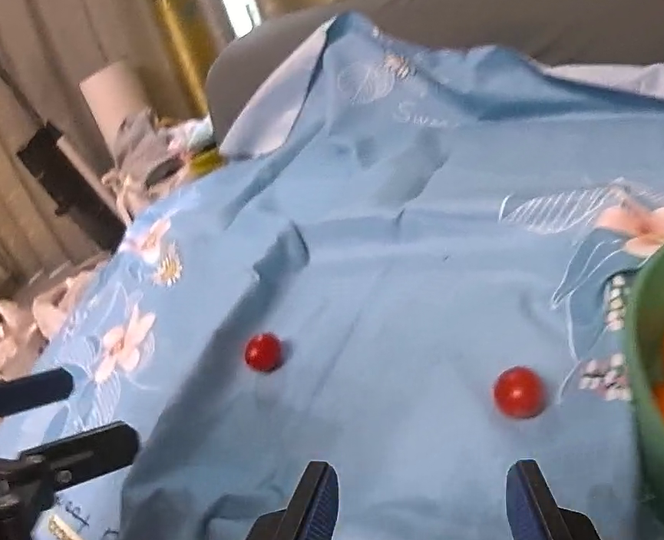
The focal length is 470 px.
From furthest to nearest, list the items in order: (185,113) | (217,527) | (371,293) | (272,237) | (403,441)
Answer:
1. (185,113)
2. (272,237)
3. (371,293)
4. (403,441)
5. (217,527)

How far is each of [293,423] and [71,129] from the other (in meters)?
1.594

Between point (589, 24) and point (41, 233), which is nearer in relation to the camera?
point (589, 24)

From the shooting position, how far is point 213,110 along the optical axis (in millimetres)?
804

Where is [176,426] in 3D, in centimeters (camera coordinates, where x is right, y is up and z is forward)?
(-10.8, -9.9, 29.4)

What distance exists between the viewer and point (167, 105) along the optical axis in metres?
1.328

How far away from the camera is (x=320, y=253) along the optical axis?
1.412ft

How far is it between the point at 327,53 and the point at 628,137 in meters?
0.419

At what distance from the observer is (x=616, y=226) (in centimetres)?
28.4

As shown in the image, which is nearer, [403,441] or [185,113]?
[403,441]

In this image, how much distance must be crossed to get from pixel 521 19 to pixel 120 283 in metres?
0.594

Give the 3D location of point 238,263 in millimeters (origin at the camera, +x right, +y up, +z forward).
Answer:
(-83, 8, 417)

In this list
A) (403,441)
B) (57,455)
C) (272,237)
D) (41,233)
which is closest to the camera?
(57,455)

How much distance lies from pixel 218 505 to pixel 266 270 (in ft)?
0.712

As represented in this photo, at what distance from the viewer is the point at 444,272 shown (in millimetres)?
355

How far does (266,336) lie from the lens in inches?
13.28

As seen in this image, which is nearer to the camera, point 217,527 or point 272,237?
point 217,527

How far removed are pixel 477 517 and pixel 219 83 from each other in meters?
0.783

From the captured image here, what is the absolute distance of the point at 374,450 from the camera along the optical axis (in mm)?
250

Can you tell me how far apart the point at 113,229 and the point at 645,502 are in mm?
1578

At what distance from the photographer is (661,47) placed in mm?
451

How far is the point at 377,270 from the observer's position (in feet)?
1.275

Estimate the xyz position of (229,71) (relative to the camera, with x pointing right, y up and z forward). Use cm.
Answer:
(-18.6, 34.3, 75.7)
